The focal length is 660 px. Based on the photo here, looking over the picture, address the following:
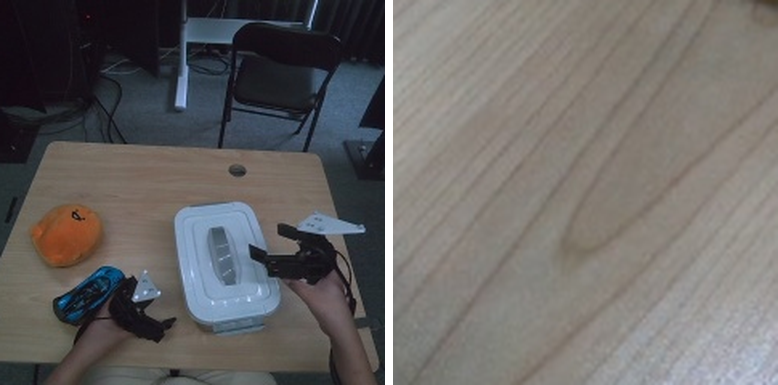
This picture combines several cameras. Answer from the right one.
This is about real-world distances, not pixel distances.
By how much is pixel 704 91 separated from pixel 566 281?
4.3cm

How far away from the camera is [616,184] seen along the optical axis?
0.358 ft

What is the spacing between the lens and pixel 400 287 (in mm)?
98

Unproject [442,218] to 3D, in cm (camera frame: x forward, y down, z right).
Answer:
(10.4, 0.4, -2.3)

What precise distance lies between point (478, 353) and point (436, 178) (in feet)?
0.098

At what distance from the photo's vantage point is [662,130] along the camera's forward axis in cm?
11.4

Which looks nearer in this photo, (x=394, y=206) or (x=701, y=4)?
(x=394, y=206)

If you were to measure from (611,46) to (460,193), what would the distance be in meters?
0.040

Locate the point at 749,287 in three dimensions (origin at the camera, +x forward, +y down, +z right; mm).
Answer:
(103, 15, 25)

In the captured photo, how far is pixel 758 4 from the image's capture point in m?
0.128

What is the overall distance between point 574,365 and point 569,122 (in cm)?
4.2

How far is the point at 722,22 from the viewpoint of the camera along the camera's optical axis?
126 millimetres

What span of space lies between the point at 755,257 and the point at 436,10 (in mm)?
73

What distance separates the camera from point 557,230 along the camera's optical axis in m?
0.105

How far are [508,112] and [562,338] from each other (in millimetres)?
40

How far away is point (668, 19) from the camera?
0.411 feet

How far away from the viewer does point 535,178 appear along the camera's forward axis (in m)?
0.108

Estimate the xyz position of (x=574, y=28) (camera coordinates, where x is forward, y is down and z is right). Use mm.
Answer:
(123, -31, -2)

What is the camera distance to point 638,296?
101 millimetres
